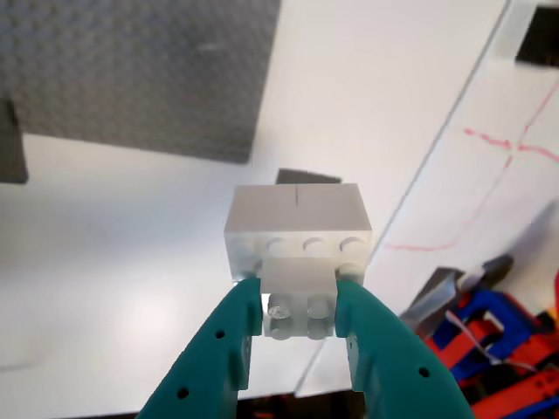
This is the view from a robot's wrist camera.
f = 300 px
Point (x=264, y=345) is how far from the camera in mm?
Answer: approximately 294 mm
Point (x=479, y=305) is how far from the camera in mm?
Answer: approximately 352 mm
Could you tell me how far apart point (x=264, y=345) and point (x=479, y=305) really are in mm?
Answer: approximately 252 mm
